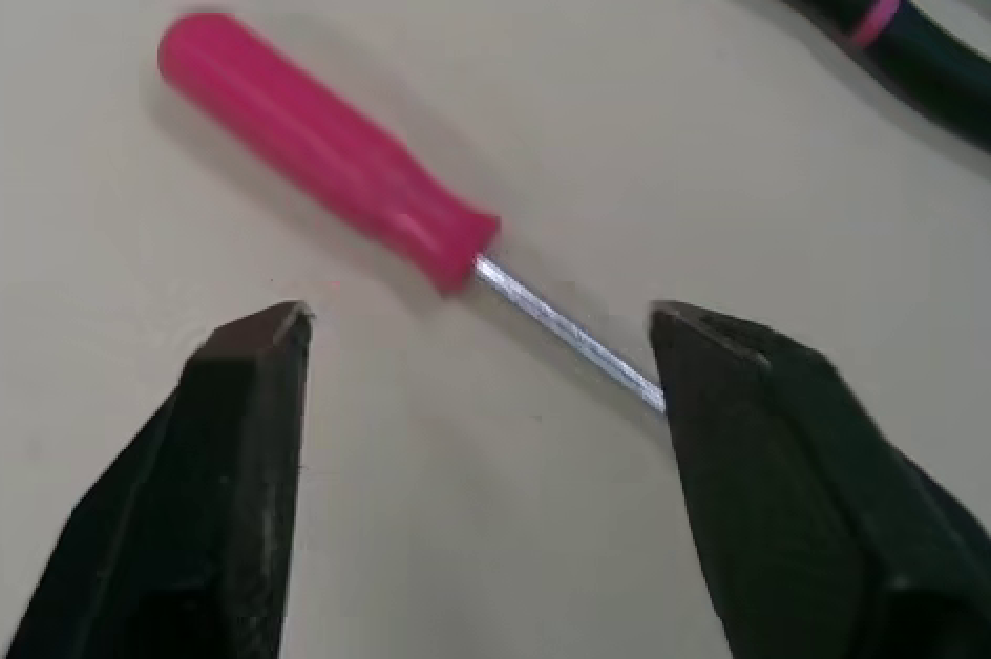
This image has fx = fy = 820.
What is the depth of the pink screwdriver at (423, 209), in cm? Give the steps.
Real size ≈ 1.6 cm
Endpoints: (395, 248), (441, 186)
Size in the image = √((441 − 395)² + (248 − 186)²) = 77 px
Distance = focal length × real size / size in the image = 820 × 1.6 / 77 = 17.0 cm
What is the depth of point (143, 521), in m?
0.063
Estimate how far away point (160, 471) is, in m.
0.066
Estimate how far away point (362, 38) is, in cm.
20.7
